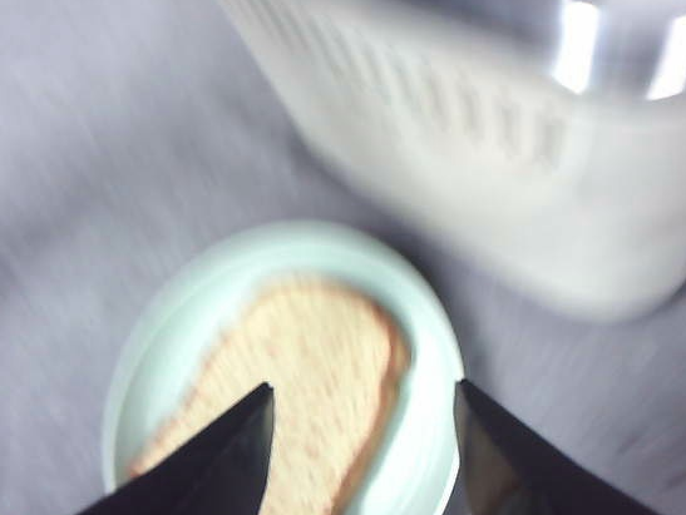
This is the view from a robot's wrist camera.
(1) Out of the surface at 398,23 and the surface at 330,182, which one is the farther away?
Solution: the surface at 330,182
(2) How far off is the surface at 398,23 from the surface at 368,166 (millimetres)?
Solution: approximately 131 millimeters
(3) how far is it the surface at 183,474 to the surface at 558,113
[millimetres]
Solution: approximately 132 millimeters
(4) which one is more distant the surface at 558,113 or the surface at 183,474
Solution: the surface at 558,113
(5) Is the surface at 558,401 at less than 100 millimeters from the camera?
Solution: no
